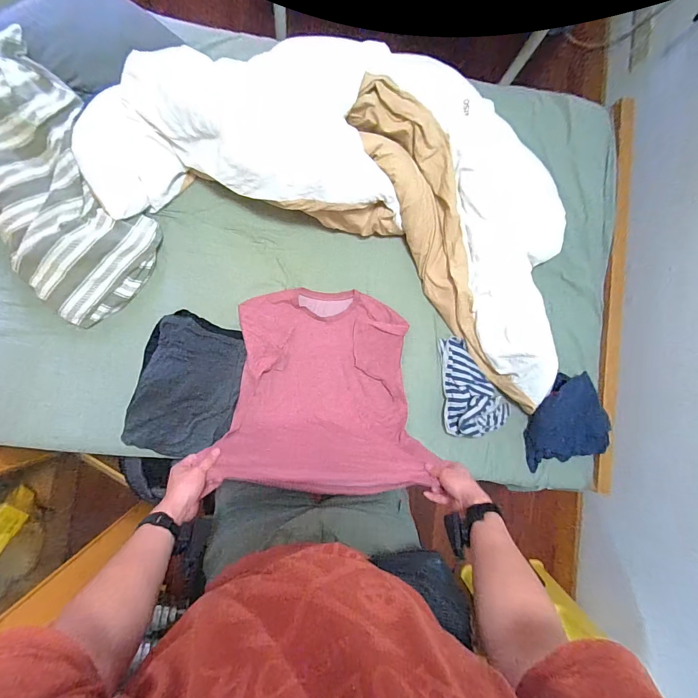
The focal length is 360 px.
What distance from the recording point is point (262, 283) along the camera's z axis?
1.047 metres

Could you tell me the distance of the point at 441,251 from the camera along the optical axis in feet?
3.410

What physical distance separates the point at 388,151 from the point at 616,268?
79.6 cm

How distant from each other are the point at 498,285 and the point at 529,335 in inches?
6.31

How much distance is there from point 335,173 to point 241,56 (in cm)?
62.0

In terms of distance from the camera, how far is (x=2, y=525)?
92.0 cm

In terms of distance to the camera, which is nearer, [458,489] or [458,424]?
[458,489]

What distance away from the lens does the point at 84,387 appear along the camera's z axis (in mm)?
981

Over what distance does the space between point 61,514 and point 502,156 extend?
1.893 metres

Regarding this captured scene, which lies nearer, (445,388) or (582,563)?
(445,388)

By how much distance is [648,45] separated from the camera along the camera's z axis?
1580 mm

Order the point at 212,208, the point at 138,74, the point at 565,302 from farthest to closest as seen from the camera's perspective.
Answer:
1. the point at 565,302
2. the point at 212,208
3. the point at 138,74

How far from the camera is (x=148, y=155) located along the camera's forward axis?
94.4 centimetres

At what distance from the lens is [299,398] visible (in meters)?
1.027

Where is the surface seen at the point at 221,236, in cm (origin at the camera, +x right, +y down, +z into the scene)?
(-36.5, -32.3, 103.8)

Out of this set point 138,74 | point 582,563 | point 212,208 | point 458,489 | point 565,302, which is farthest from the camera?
point 582,563

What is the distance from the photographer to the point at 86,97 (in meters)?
0.931

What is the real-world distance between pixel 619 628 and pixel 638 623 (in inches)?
5.06

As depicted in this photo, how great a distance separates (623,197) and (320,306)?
40.52 inches

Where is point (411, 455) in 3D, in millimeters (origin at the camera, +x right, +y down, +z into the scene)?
(143, 246, 837)

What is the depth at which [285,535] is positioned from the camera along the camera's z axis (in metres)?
0.591

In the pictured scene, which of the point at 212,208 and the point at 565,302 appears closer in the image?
the point at 212,208

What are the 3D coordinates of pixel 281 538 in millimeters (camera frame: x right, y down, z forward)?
(-110, 306, 588)
